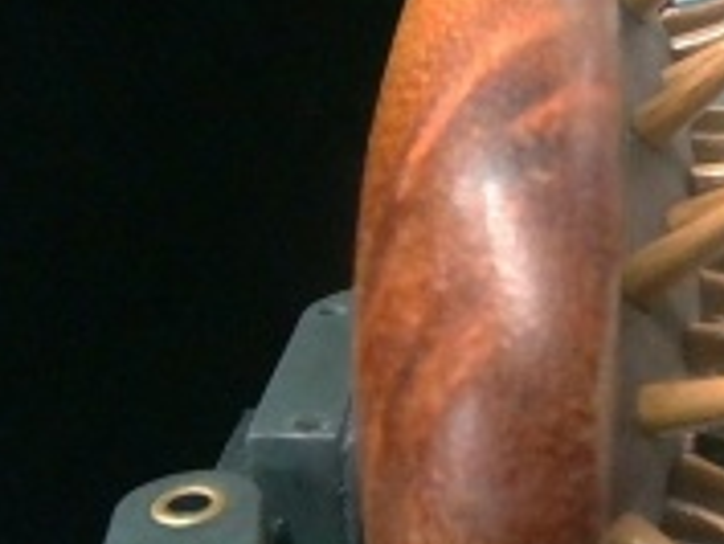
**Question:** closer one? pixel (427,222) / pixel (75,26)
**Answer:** pixel (427,222)

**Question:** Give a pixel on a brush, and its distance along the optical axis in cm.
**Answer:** (484,333), 5.9 centimeters

